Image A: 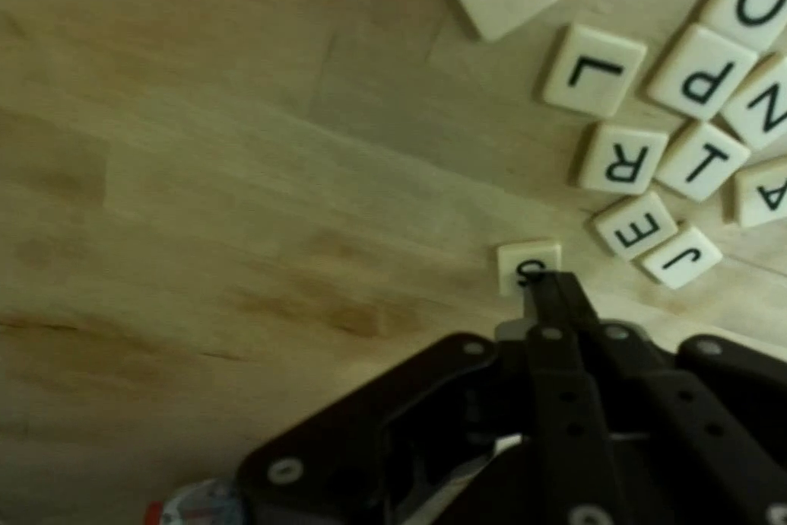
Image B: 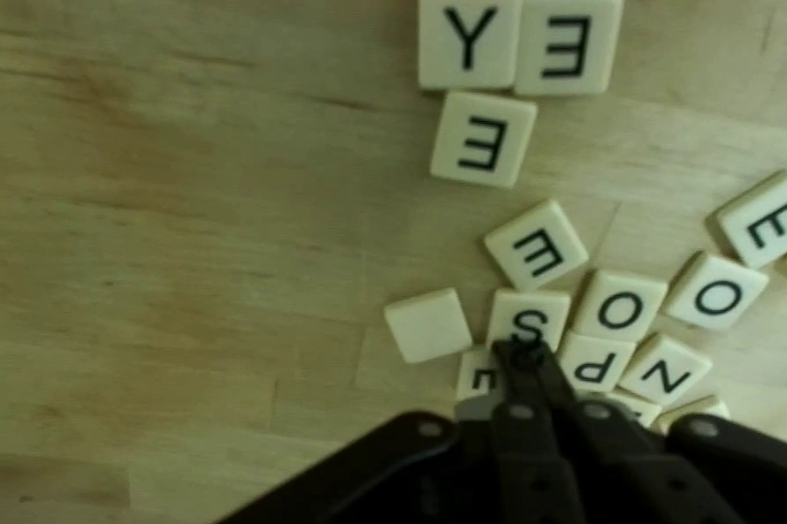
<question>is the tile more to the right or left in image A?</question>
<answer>right</answer>
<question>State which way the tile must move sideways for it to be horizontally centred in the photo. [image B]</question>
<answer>left</answer>
